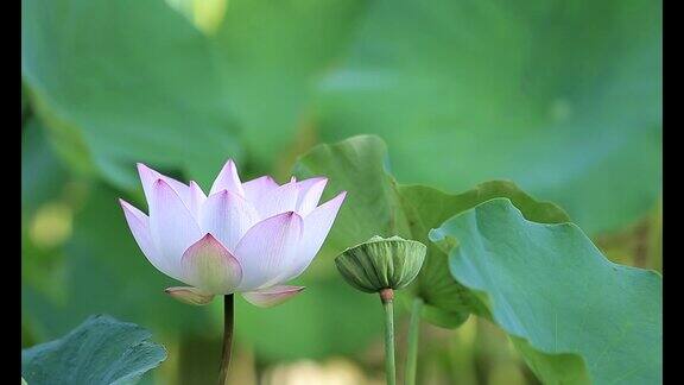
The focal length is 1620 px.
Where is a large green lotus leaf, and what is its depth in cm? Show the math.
Position in the image: (404, 214)
Endpoints: (302, 157), (563, 221)
Span in pixels = √((563 − 302)² + (221 − 157)²) = 269 px
Physical span ≈ 27.3 cm
Depth = focal length × physical span ÷ span in pixels = 1620 × 27.3 ÷ 269 = 164.4 cm
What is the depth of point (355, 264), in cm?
141.4
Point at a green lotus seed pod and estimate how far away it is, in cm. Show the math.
Position in the image: (381, 263)
Endpoints: (337, 269), (424, 257)
Span in pixels = √((424 − 337)² + (269 − 257)²) = 88 px
Physical span ≈ 7.6 cm
Depth = focal length × physical span ÷ span in pixels = 1620 × 7.6 ÷ 88 = 139.9 cm
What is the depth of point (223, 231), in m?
1.40
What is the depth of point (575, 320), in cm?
151.5
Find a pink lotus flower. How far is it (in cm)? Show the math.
Position in the image: (232, 234)
Endpoints: (132, 232), (327, 234)
Span in pixels = √((327 − 132)² + (234 − 232)²) = 195 px
Physical span ≈ 16.8 cm
Depth = focal length × physical span ÷ span in pixels = 1620 × 16.8 ÷ 195 = 139.6 cm
